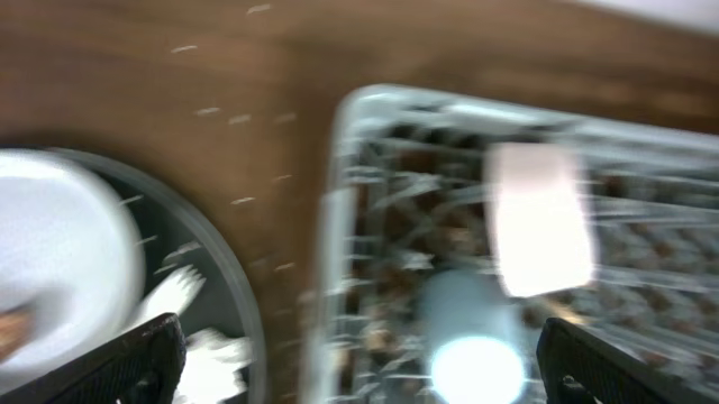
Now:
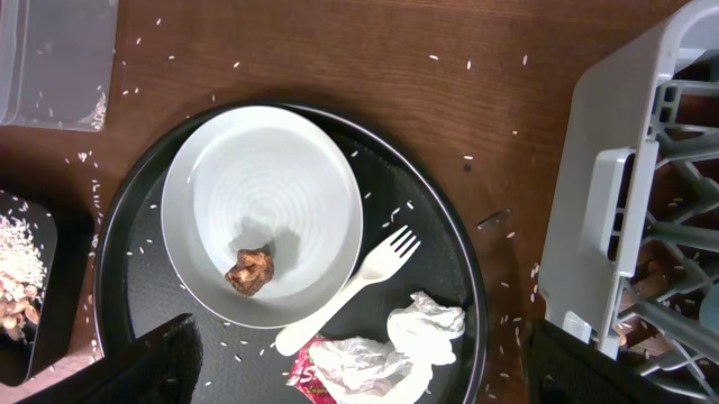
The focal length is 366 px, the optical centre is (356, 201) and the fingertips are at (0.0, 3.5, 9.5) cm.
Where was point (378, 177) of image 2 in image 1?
[159, 220]
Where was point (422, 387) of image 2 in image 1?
out of view
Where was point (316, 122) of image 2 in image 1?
[89, 170]
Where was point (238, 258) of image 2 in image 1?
out of view
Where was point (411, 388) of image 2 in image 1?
out of view
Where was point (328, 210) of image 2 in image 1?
[96, 263]
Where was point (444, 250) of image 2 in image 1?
[227, 286]
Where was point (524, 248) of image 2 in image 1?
[295, 277]
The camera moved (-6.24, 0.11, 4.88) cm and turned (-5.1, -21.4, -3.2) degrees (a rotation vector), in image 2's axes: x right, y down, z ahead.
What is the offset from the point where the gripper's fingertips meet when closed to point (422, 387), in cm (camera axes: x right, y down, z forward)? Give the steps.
In image 1: out of view, so can't triangulate
Depth by eye ≈ 27.6 cm
Right of the camera ≈ 5.1 cm
Down from the camera ≈ 14.2 cm
Offset = (right, down, depth) - fingertips = (5.1, 14.2, 27.6) - (0.0, 3.5, 9.5) = (5.1, 10.7, 18.1) cm
Between the fingers? no
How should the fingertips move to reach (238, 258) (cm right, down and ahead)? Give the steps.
In image 1: out of view, so can't triangulate
Depth by eye ≈ 30.4 cm
Right of the camera = (x - centre x) * depth / focal length = (238 - 356) * 30.4 / 366 = -9.8 cm
Down from the camera = (y - centre y) * depth / focal length = (258 - 201) * 30.4 / 366 = 4.7 cm
Offset = (right, down, depth) - fingertips = (-9.8, 4.7, 30.4) - (0.0, 3.5, 9.5) = (-9.8, 1.2, 20.9) cm
Between the fingers? no
